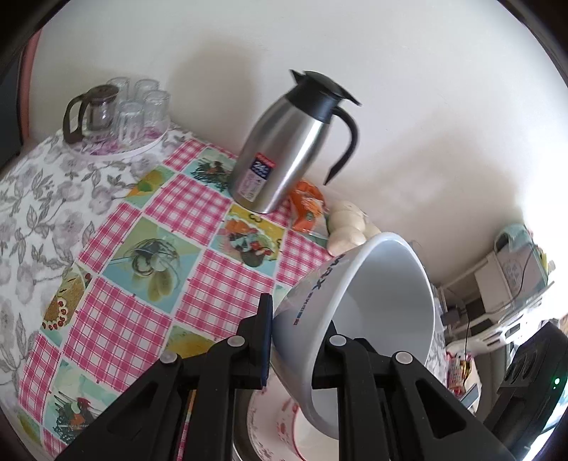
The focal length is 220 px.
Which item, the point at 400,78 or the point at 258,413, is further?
the point at 400,78

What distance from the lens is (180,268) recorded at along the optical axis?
28.7 centimetres

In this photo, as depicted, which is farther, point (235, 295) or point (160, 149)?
point (160, 149)

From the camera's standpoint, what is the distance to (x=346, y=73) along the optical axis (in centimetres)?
33.0

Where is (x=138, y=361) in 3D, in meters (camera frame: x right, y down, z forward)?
(-0.174, 0.141, 0.191)

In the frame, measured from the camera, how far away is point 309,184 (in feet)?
1.571

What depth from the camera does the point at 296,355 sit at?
3.02 inches

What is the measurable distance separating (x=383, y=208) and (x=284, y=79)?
0.419 metres

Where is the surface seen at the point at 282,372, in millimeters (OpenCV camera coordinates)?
(0, 58, 86)

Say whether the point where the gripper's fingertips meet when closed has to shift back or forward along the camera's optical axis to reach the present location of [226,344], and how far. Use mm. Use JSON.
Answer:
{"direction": "back", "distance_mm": 55}

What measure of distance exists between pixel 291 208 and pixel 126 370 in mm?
416

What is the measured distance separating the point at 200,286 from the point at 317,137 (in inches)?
11.52

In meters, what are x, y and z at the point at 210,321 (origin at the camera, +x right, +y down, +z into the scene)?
(-0.098, 0.104, 0.270)

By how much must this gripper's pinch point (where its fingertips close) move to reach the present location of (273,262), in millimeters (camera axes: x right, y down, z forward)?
(-17, -3, 245)

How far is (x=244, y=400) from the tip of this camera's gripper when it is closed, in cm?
14.8

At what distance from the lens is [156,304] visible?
0.242 metres

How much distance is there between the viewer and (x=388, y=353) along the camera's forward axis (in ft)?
0.443

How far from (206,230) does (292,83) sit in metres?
0.350

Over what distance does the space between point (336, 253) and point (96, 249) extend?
1.431 ft

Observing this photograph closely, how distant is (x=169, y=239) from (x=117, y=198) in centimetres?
12.6

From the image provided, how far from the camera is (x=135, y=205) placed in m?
0.291

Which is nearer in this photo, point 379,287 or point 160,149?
point 379,287

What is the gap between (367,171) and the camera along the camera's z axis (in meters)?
0.490

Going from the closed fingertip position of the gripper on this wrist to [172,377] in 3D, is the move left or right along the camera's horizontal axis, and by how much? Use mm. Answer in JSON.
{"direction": "left", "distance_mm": 37}

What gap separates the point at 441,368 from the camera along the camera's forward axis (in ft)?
1.503

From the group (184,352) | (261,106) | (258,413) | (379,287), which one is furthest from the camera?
(261,106)

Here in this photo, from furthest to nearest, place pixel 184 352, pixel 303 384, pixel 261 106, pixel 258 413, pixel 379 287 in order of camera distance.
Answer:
pixel 261 106
pixel 184 352
pixel 258 413
pixel 379 287
pixel 303 384
